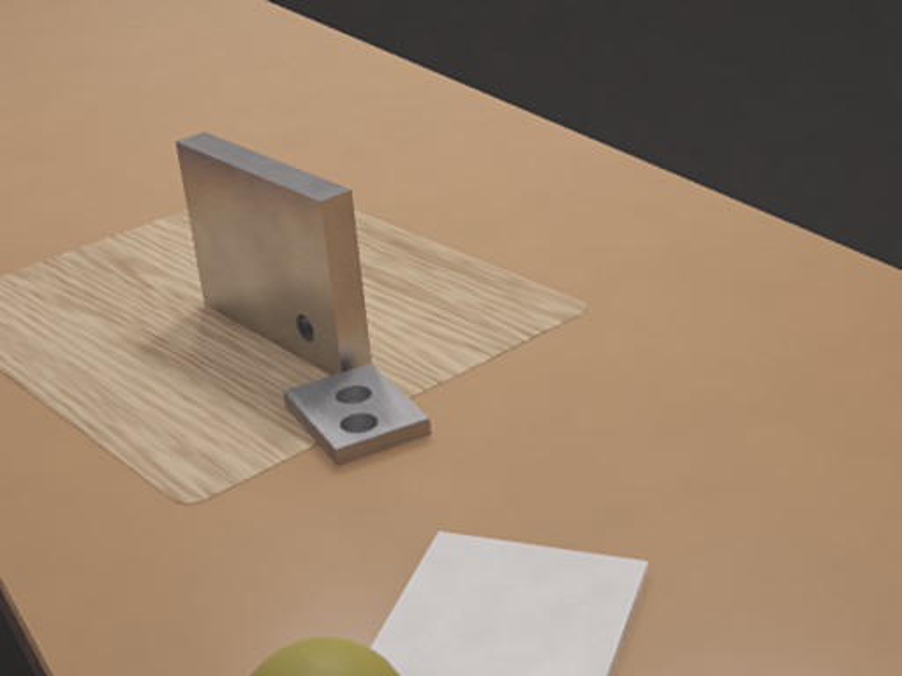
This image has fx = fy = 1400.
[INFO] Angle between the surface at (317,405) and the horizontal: 0°
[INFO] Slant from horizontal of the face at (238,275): 90°
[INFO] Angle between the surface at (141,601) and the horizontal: 0°
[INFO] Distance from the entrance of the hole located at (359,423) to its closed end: 8 millimeters
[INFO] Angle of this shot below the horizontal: 28°
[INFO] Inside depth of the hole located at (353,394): 8 millimeters
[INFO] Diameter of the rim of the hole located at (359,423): 20 millimeters
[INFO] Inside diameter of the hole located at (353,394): 20 millimeters
